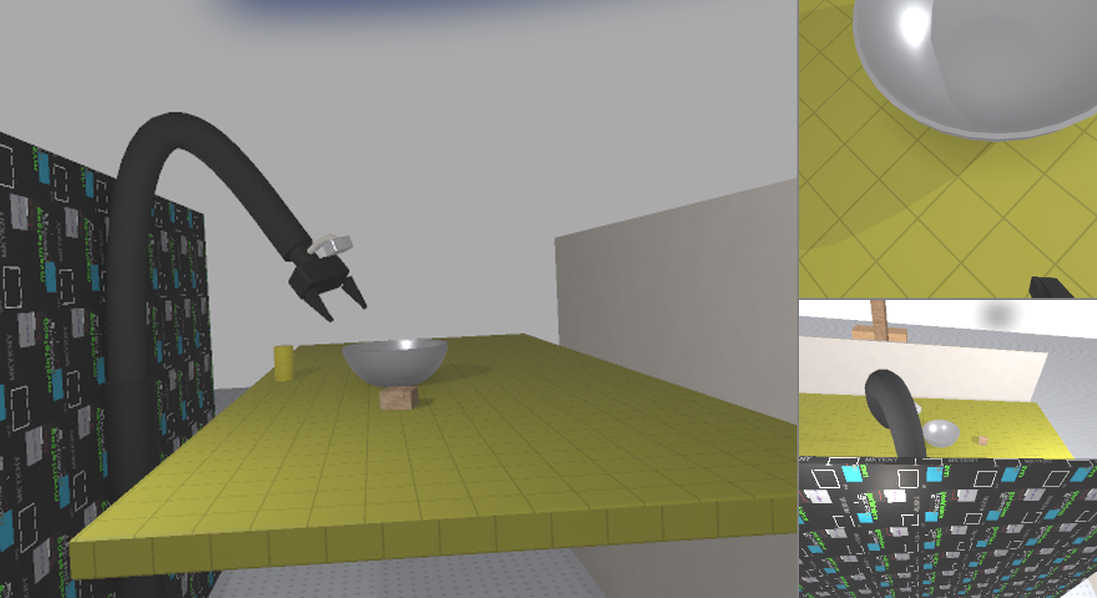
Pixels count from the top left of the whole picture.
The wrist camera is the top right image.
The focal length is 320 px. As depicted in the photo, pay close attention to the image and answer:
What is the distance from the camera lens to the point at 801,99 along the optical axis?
10.28 inches

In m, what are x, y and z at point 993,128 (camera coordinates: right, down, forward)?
(0.028, -0.013, 0.216)

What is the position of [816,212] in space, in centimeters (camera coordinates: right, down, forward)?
(-9.9, 4.7, 23.2)

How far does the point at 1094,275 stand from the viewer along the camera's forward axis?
0.688ft

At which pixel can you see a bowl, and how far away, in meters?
(1006, 59), 0.253 meters

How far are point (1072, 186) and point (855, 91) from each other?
0.176 m

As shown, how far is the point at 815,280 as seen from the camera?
0.713ft

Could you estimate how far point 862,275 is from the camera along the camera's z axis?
0.217 metres

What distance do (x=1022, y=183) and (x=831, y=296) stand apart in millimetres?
152

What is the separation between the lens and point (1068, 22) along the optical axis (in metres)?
0.247

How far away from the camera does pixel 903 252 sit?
220 mm

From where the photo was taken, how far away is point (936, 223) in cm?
22.4

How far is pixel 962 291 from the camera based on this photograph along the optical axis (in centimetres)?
21.1
